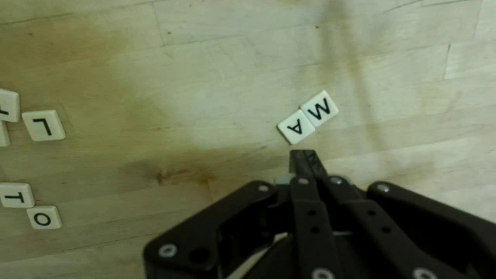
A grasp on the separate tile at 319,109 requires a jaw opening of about 0.02 m.
